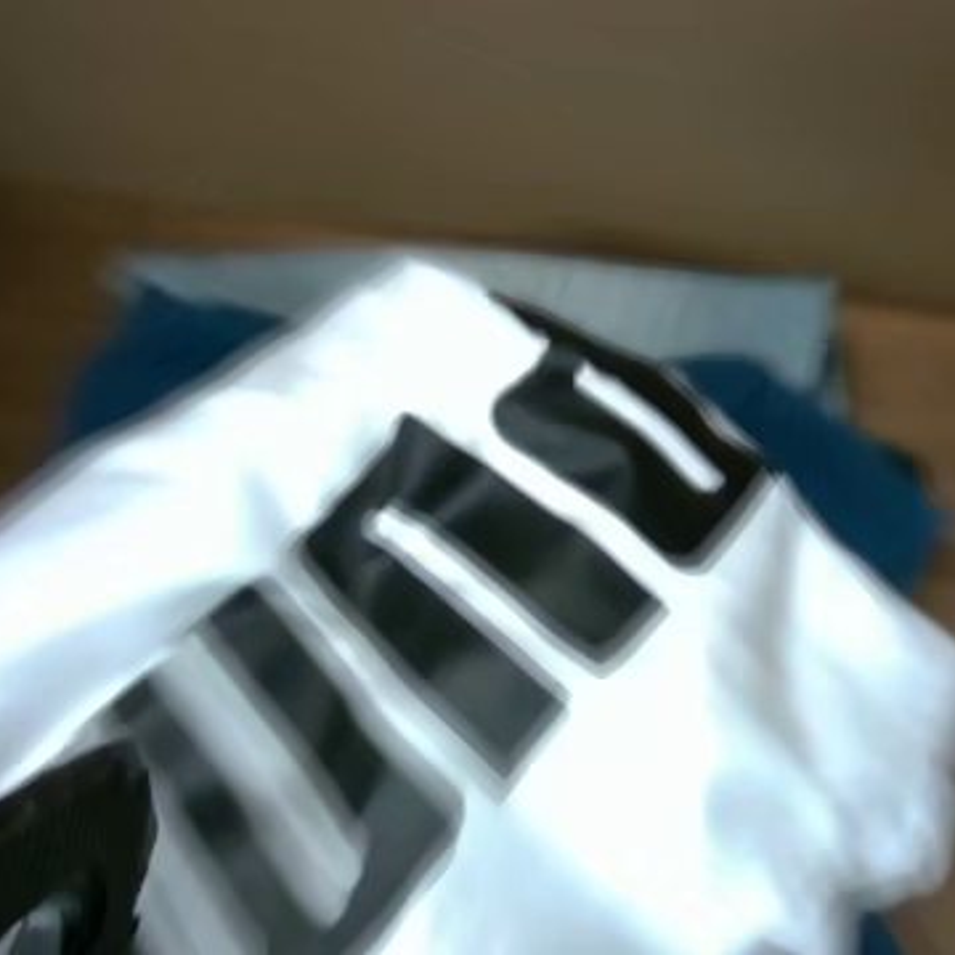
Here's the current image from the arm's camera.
Q: Seen from my wrist camera, is the white garment at (722, 797) above or below my line, and how far? Measure in m.
A: 0.069m down
Q: Which side would I find the white garment at (722, 797) on relative to my fingers, left or right?
A: right
Q: if the hand moves 0.1m straight ahead, does it still fall short of the white garment at (722, 797)
A: no
